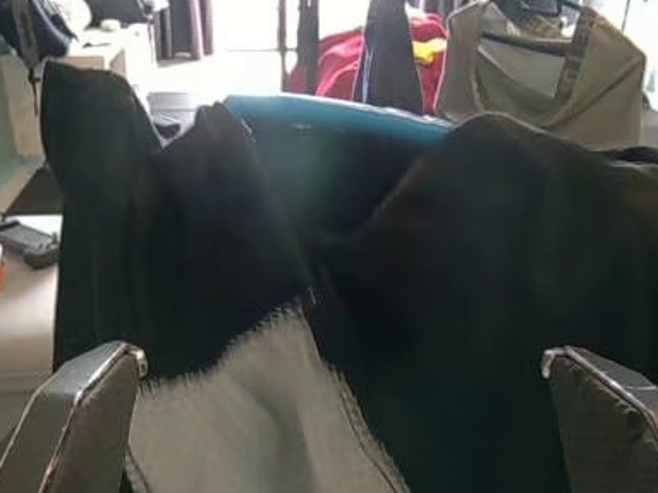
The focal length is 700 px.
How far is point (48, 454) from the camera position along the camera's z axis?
7.3cm

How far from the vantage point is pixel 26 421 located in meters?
0.079

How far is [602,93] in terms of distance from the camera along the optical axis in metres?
1.039

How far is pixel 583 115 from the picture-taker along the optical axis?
1.053 metres

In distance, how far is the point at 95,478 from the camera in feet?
0.275

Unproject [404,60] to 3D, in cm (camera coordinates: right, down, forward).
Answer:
(10.2, -25.4, 96.8)

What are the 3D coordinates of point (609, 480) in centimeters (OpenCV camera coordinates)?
(3.6, 3.0, 9.0)

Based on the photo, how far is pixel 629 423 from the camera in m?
0.086

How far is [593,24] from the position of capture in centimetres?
102.6

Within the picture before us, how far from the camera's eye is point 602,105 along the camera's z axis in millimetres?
1047

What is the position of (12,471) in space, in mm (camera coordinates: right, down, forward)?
(-33, 24, 71)

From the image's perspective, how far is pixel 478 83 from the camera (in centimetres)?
109.8
